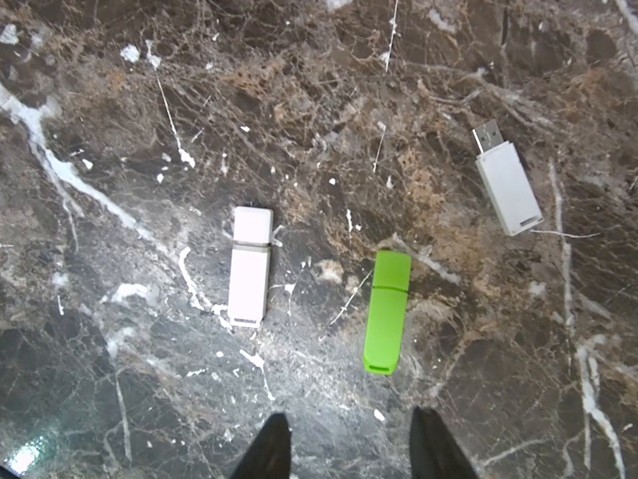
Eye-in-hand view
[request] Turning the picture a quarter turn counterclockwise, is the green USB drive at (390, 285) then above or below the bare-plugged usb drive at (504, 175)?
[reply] below
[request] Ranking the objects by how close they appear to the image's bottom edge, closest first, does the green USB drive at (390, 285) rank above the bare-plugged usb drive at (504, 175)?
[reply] yes
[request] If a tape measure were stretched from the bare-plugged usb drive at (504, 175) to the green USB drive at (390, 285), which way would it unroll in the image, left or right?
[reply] left
